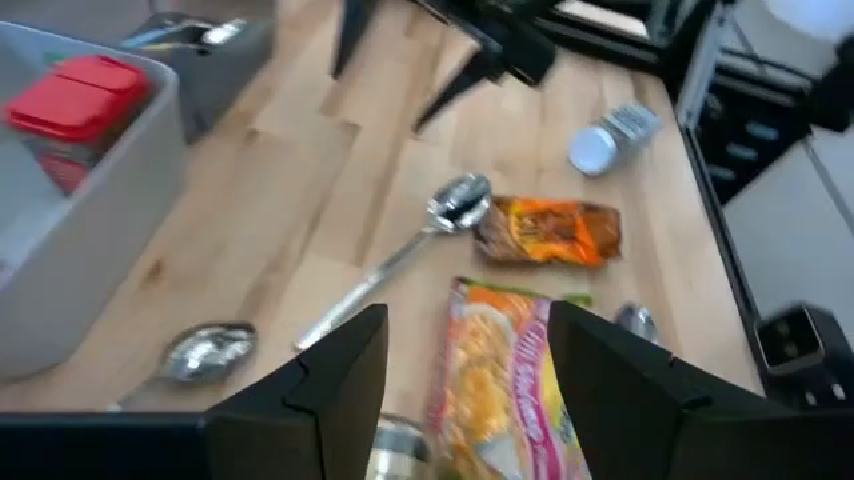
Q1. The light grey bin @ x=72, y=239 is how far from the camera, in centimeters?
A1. 21.0 cm

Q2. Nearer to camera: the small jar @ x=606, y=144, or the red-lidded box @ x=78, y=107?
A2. the red-lidded box

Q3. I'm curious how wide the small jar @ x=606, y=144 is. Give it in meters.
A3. 0.047 m

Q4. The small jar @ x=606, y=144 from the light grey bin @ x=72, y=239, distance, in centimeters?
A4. 41.1 cm

